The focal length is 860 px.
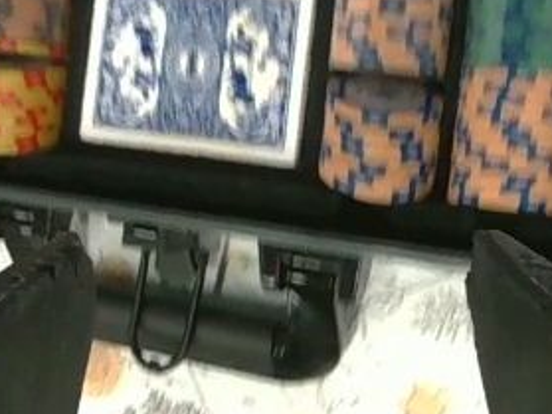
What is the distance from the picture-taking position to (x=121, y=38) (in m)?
0.326

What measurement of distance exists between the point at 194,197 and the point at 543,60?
0.125 meters

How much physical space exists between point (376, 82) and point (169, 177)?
0.083m

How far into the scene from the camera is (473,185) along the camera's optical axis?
0.864 feet

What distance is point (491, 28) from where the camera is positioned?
259 mm

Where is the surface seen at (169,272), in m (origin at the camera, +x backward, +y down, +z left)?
(-0.328, 0.024, 0.041)

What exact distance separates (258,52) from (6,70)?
3.86 inches

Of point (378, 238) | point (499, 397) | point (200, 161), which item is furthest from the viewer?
point (200, 161)

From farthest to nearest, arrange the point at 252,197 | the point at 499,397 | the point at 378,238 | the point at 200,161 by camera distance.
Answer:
the point at 200,161
the point at 252,197
the point at 378,238
the point at 499,397

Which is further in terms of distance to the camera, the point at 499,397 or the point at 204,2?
the point at 204,2

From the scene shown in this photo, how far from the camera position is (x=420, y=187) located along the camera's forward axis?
277mm

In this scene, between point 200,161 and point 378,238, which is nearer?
point 378,238

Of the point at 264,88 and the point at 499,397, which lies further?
the point at 264,88

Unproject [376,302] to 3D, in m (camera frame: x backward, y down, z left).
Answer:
(-0.325, 0.035, -0.038)

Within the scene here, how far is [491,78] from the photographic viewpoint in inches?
10.19

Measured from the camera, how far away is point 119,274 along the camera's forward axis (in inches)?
14.29

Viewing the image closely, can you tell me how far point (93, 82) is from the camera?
1.085 feet

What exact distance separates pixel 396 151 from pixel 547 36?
2.30 inches

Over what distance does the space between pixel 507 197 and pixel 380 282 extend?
0.078 meters

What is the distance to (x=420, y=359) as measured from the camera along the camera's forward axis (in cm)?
32.0

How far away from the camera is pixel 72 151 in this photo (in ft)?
1.088

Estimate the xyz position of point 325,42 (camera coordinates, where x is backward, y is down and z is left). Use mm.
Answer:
(-298, -58, -17)

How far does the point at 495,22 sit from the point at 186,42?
0.382 feet
